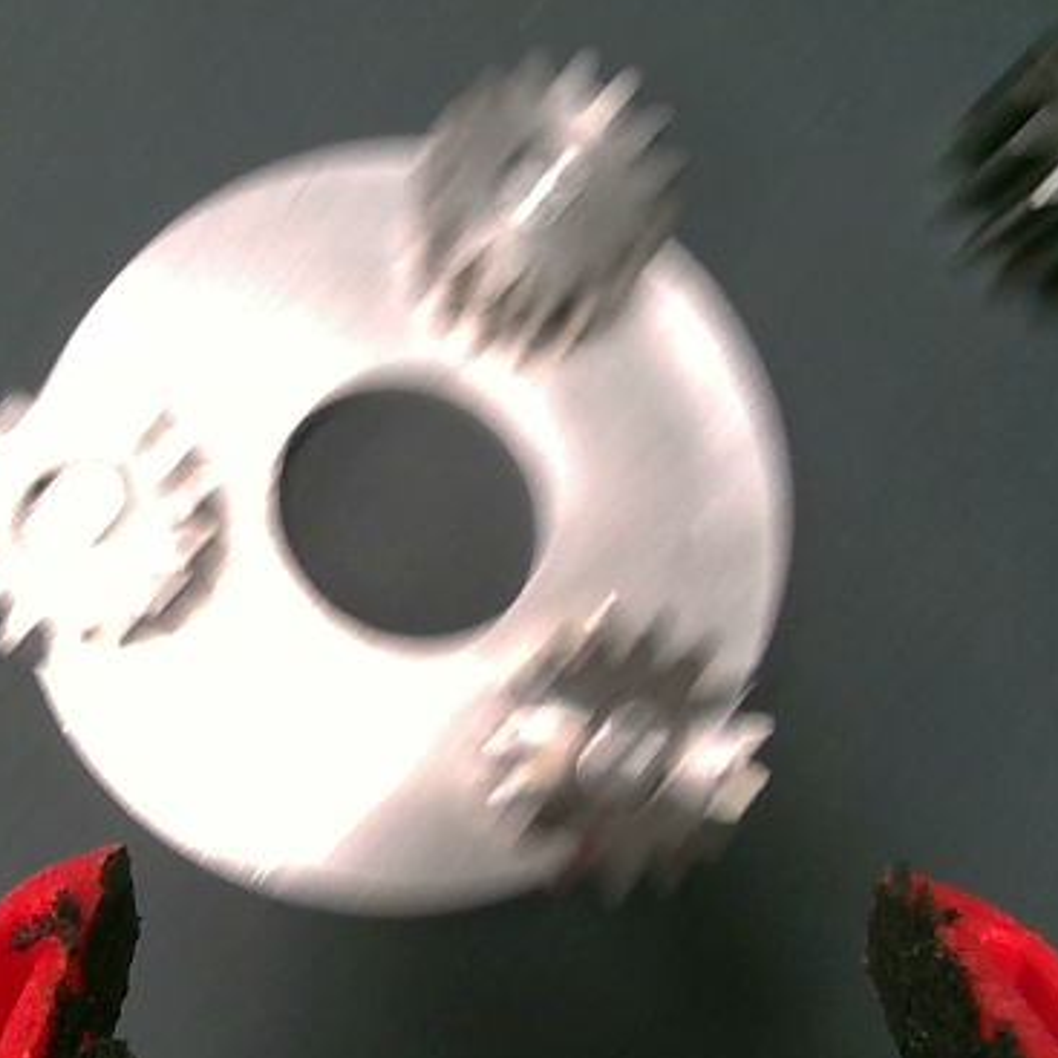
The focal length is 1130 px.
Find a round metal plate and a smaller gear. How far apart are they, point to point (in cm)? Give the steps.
Round metal plate: at (295, 745), depth ≈ 19.9 cm
Smaller gear: at (615, 759), depth ≈ 18.2 cm
Difference in the image plane ≈ 5.3 cm
Depth difference = 19.9 − 18.2 = 1.7 cm
Distance = √(difference in the image plane² + depth difference²) = √(5.3² + 1.7²) = 5.6 cm
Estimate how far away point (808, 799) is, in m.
0.21
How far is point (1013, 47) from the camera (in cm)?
22.9
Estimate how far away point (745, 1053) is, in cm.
20.5
